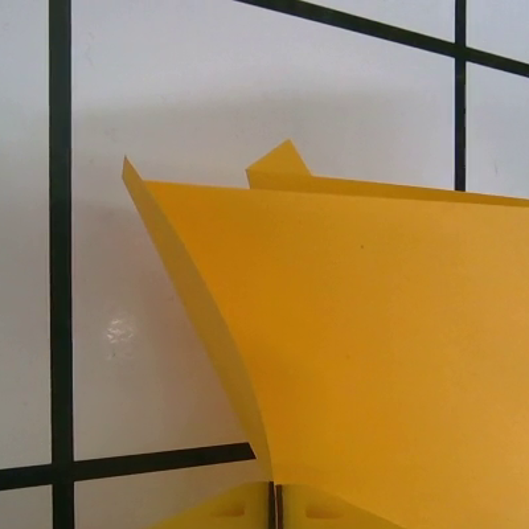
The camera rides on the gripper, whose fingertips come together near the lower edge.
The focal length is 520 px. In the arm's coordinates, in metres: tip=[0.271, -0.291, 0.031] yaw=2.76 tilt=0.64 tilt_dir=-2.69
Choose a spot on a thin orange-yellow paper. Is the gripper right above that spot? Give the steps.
Thin orange-yellow paper: at (446, 364)
Going straight down, the gripper lands at: (229, 477)
Error right in the image ≈ 0.051 m
Error up in the image ≈ 0.024 m
Image right, in the arm's axes = (cos(yaw), sin(yaw)) = (cos(2.76), sin(2.76)) = (-0.928, 0.372)
Image up, in the arm's axes = (-sin(yaw), cos(yaw)) = (-0.372, -0.928)
Move = error right * image right + error up * image up = 0.051 * (-0.928, 0.372) + 0.024 * (-0.372, -0.928) = (-0.056, -0.003) m
Target = tip + move = (0.271, -0.291) + (-0.056, -0.003) = (0.215, -0.294) m
Distance to move = sqrt((-0.056)^2 + (-0.003)^2) = 0.056 m
Lined up (within 0.02 m)? 0.056 >= 0.02, so no
